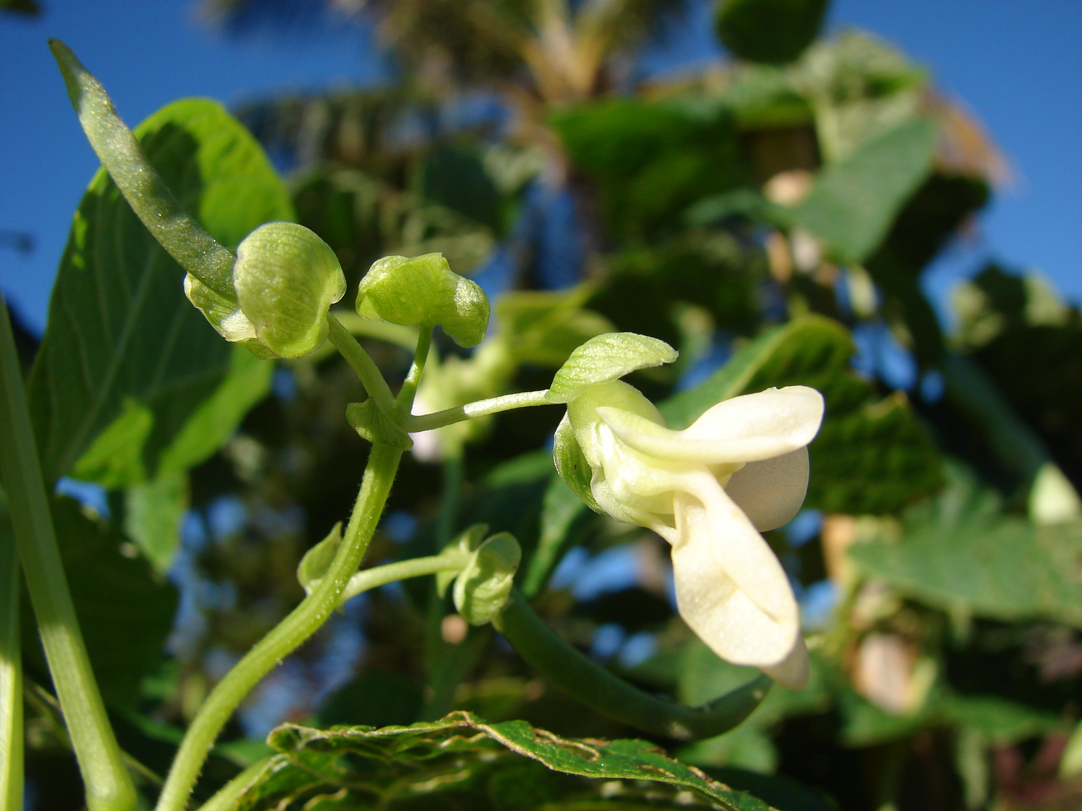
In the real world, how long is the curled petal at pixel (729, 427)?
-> 12 mm
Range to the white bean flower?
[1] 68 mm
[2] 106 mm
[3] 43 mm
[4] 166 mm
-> 1
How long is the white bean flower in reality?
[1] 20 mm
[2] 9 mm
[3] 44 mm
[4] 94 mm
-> 1
